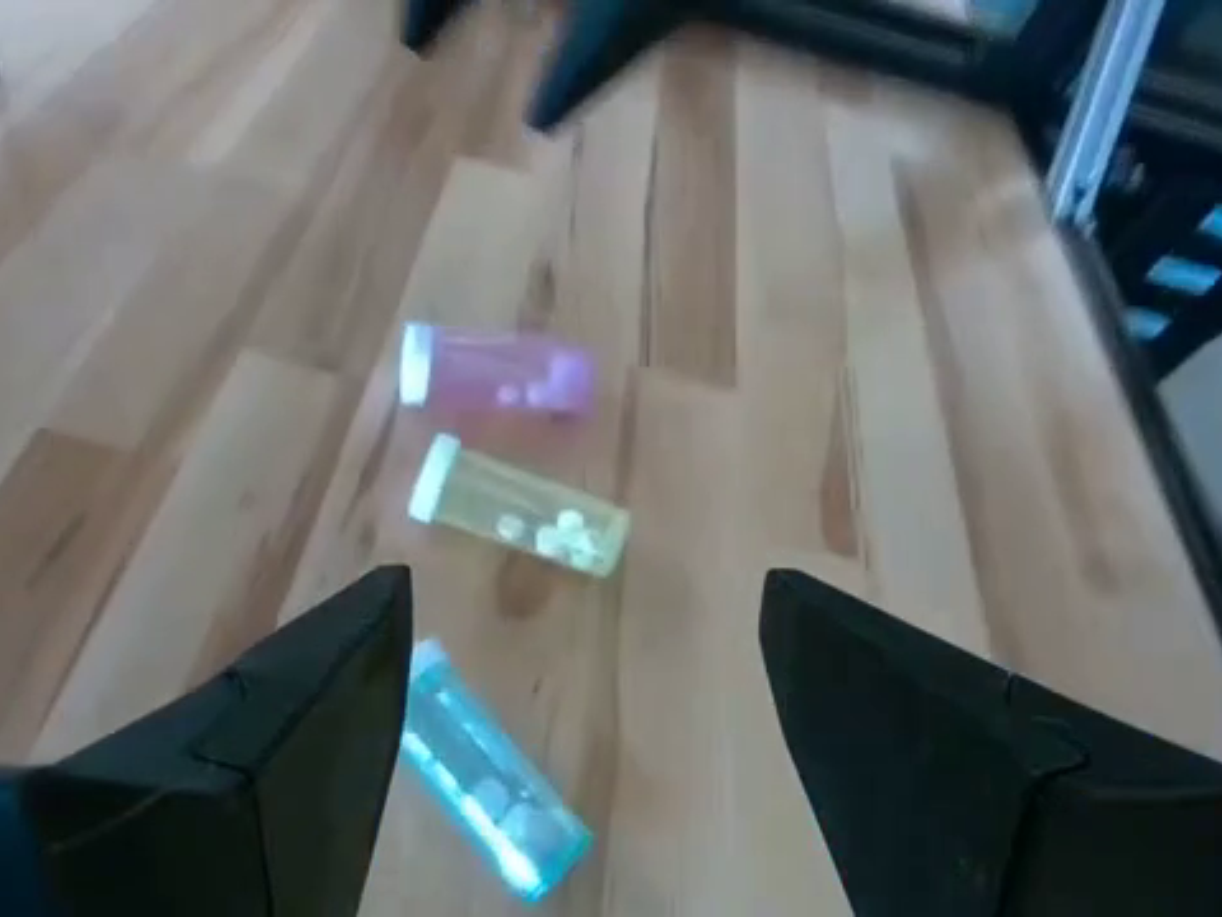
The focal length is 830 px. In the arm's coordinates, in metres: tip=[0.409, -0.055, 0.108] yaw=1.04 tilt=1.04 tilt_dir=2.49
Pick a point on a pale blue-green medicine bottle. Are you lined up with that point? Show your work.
Pale blue-green medicine bottle: pixel (490, 788)
Spot straight below the gripper: (475, 837)
Error right in the picture ≈ 0.003 m
Error up in the picture ≈ 0.011 m
Picture right, in the arm's axes = (cos(yaw), sin(yaw)) = (cos(1.04), sin(1.04)) = (0.506, 0.862)
Picture up, in the arm's axes = (-sin(yaw), cos(yaw)) = (-0.862, 0.506)
Move = error right * picture right + error up * picture up = 0.003 * (0.506, 0.862) + 0.011 * (-0.862, 0.506) = (-0.008, 0.008) m
New position = tip + move = (0.409, -0.055) + (-0.008, 0.008) = (0.401, -0.047) m
Distance to move = sqrt((-0.008)^2 + 0.008^2) = 0.011 m
Lined up (within 0.02 m)? 0.011 < 0.02, so yes
